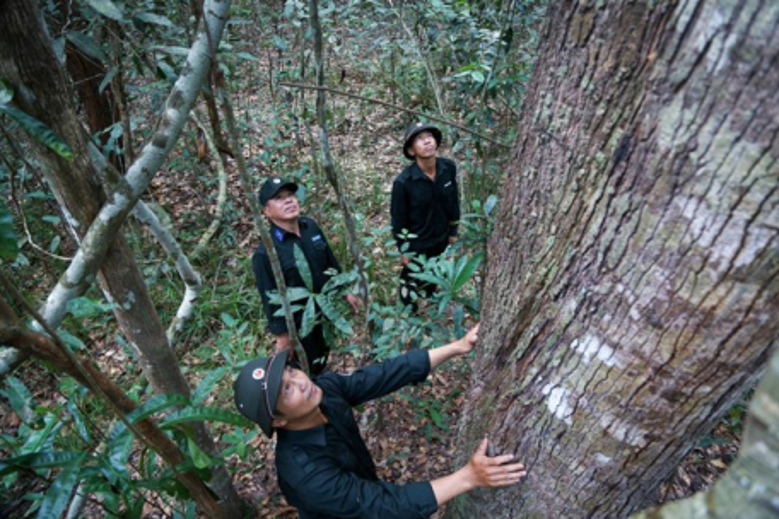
Would the black jacket @ (289,265) make it through a 1 m-wide passage?
(A) No
(B) Yes
Answer: B
Give me the longest visible dimension of the black jacket @ (289,265).
(A) 0.69 m
(B) 0.46 m
Answer: A
Verify: width of the man wearing dark cap @ (284,248) > 0.9 m?
(A) No
(B) Yes
Answer: A
How wide is the black cap @ (260,390), so I know how far to open the claw?
(A) 0.34 m
(B) 0.17 m
(C) 0.08 m
Answer: B
How far back from the lens is the man wearing dark cap @ (284,248)?
(A) 3.22 m
(B) 1.99 m
Answer: A
